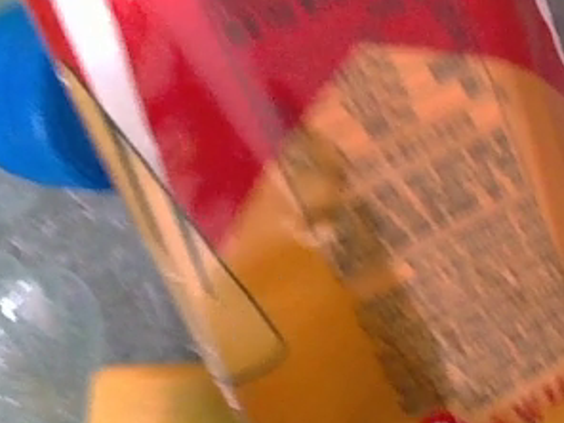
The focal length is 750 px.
Prompt: From the camera's point of view, is pixel (18, 364) or pixel (269, 338) farther away?
Response: Pixel (18, 364)

Prompt: farther from camera: pixel (48, 263) than pixel (309, 63)? (yes/no)
Response: Yes

Prompt: How far is pixel (408, 136) from where the picture was taken?
Response: About 70 mm

Prompt: Say the depth of pixel (187, 254).
Response: About 75 mm

